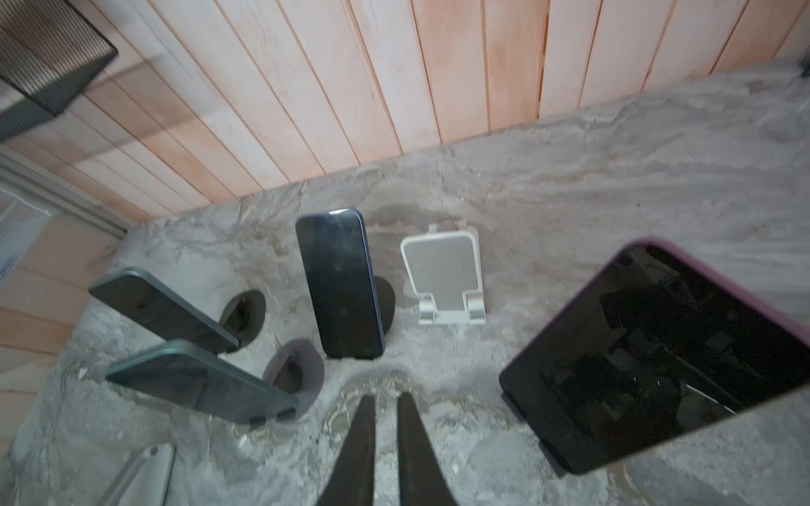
Q1. the empty white stand at (442, 276), width
A. 0.07 meters B. 0.14 meters
A1. A. 0.07 meters

Q2. Say how far the empty white stand at (442, 276) is from the purple-edged phone at (657, 359).
A. 0.61 meters B. 0.39 meters C. 0.24 meters D. 0.15 meters
A2. D. 0.15 meters

Q3. Which object, the empty white stand at (442, 276) or the purple-edged phone at (657, 359), has more distance to the camera?
A. the empty white stand B. the purple-edged phone
A3. A. the empty white stand

